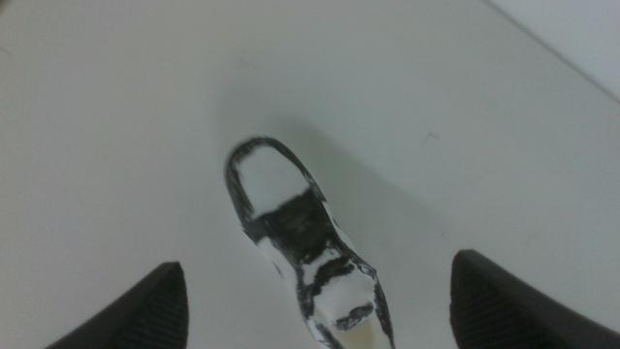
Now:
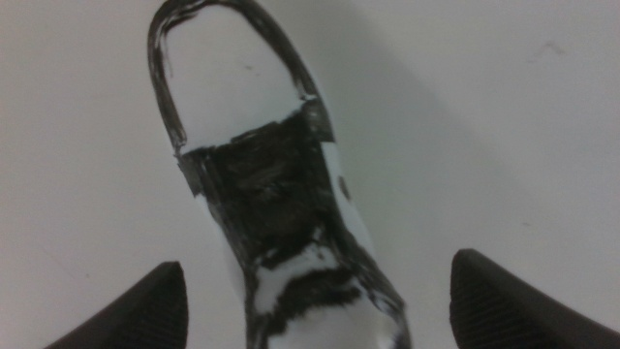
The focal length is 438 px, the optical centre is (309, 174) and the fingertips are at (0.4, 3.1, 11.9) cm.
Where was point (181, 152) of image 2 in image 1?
[252, 218]
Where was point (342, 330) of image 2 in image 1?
[348, 286]
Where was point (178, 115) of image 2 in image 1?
[249, 200]
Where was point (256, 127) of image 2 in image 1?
[289, 198]
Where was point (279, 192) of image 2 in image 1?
[305, 227]
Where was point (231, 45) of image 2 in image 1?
[274, 160]
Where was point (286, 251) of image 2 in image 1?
[314, 254]
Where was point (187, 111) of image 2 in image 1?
[253, 196]
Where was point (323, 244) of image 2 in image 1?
[331, 247]
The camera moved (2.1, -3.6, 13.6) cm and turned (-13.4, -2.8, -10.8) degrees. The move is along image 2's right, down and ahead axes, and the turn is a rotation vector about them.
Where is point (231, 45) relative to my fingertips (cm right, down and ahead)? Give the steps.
In image 1: (274, 160)
Lens distortion: small
Corrected for the turn = (274, 160) rotated by (13.4, 2.8, 10.8) degrees = (308, 51)
Parallax in x = 308 - 231 = 77 px
Pixels from centre = 308 - 309 = -1 px
Depth = (focal length * move right - pixels from centre * move ahead) / parallax = (438 * 2.1 - (-1) * 13.6) / 77 = (919.8 - (-13.6)) / 77 = 933.4 / 77 = 12.1 cm
Right of the camera = (x - centre x) * depth / focal length = (231 - 309) * 12.1 / 438 = -2.2 cm
Down from the camera = (y - centre y) * depth / focal length = (45 - 174) * 12.1 / 438 = -3.6 cm
From the fingertips = (right, down, depth) - fingertips = (-2.2, -3.6, 12.1) - (0.4, 3.1, 11.9) = (-2.6, -6.7, 0.2) cm
Is that point where the fingertips would close? no
